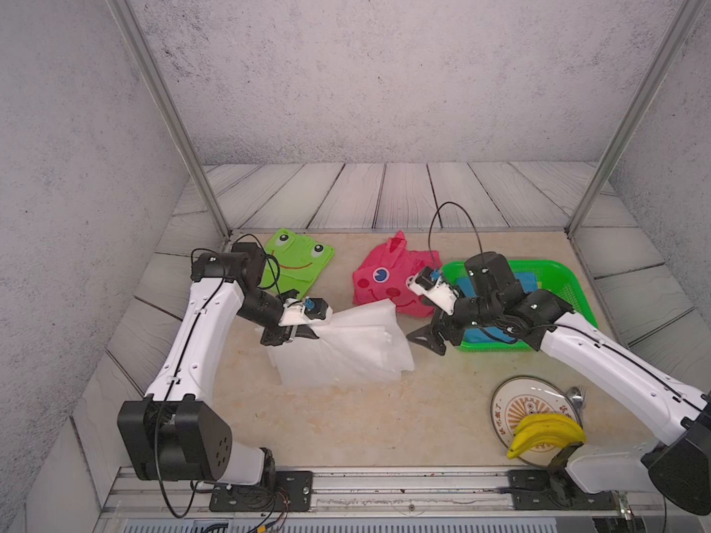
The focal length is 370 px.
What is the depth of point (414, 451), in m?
0.803
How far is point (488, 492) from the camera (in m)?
0.758
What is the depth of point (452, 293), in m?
0.699
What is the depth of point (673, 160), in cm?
84.2
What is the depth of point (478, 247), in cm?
119.4
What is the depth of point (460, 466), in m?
0.779
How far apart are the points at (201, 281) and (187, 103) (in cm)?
64.0
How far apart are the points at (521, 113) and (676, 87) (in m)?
0.326
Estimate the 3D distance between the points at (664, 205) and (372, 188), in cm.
75.4
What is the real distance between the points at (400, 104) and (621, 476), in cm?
87.8
